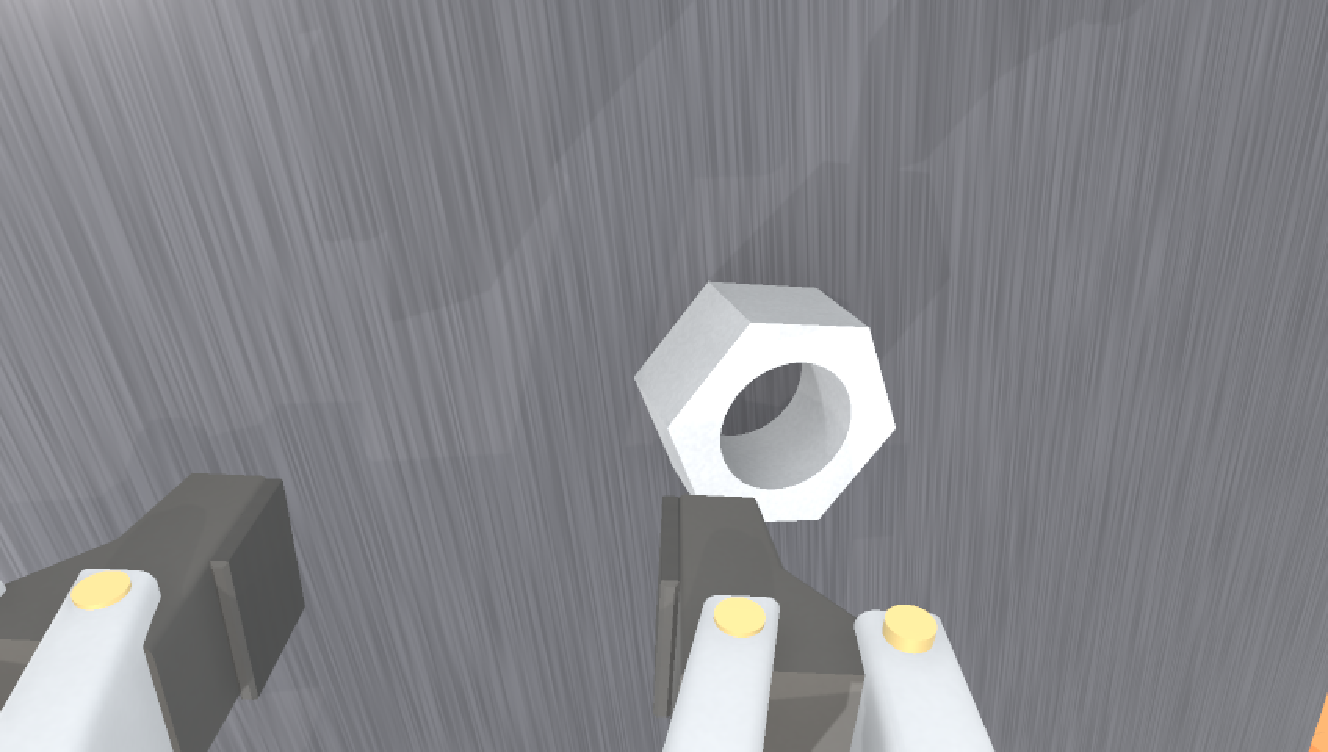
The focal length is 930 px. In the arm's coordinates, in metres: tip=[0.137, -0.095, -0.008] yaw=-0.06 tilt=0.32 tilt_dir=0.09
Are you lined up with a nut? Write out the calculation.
Nut: pixel (810, 425)
Spot straight below the gripper: (446, 416)
Error right in the image ≈ 0.055 m
Error up in the image ≈ -0.004 m
Image right, in the arm's axes = (cos(yaw), sin(yaw)) = (cos(-0.06), sin(-0.06)) = (0.998, -0.060)
Image up, in the arm's axes = (-sin(yaw), cos(yaw)) = (0.060, 0.998)
Move = error right × image right + error up × image up = 0.055 × (0.998, -0.060) + (-0.004) × (0.060, 0.998) = (0.055, -0.007) m
Target = tip + move = (0.137, -0.095) + (0.055, -0.007) = (0.192, -0.102) m
Length of the move = √(0.055² + (-0.007)²) = 0.055 m
Lined up (within 0.02 m)? 0.055 ≥ 0.02, so no
